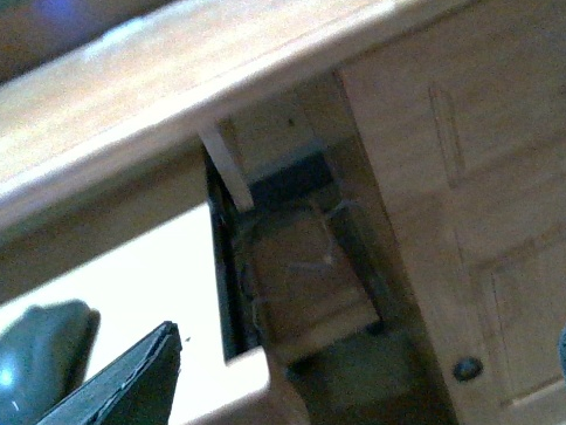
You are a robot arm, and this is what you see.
**If the camera swivels sideways, in which direction, left or right, is the mouse lost before it is ever centred?
1: right 2: left**
1: right

**Gripper shoves the mouse sideways, camera view: which way does it go, right or left?
1: left 2: right**
1: left

